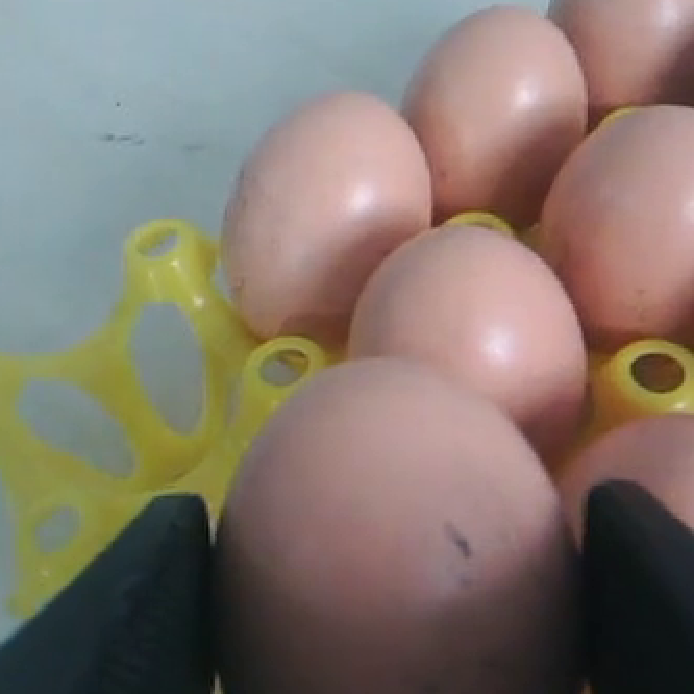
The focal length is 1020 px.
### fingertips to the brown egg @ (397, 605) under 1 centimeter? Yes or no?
no

